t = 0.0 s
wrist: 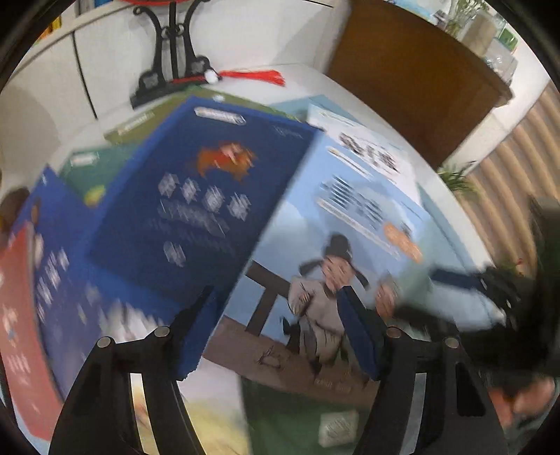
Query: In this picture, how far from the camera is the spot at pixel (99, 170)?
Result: 157 millimeters
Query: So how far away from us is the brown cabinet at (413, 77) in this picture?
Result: 269 millimeters
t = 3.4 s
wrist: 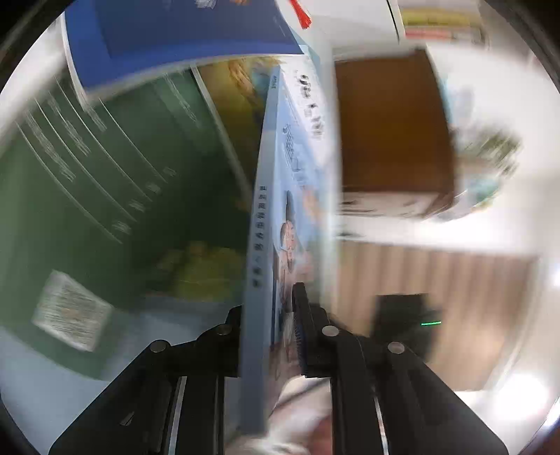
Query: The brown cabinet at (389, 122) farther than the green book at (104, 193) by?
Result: 297 millimeters
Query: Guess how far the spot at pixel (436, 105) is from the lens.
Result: 293 millimeters
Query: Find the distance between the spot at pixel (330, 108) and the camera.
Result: 330 millimeters
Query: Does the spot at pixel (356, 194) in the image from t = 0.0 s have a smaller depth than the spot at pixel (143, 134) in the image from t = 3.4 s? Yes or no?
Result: no
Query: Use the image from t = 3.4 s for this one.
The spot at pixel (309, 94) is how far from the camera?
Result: 218 millimeters
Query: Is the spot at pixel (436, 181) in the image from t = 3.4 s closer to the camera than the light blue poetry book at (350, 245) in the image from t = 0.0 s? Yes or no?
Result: no
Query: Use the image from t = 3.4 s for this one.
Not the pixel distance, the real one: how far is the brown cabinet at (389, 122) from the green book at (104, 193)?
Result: 478 millimeters
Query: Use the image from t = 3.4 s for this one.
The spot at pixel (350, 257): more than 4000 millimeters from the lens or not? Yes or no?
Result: no
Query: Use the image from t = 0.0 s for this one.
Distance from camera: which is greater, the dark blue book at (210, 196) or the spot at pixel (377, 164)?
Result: the spot at pixel (377, 164)
